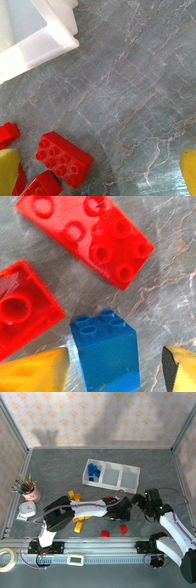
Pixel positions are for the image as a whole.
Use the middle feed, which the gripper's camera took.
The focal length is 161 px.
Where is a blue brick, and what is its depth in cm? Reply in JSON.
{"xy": [106, 353], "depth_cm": 8.1}
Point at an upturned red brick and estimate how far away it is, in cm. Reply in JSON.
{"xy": [12, 310], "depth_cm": 7.5}
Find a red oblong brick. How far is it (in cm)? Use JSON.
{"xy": [86, 237], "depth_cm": 7.5}
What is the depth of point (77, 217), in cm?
7.2
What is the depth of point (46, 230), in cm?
7.0
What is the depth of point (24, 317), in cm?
7.5
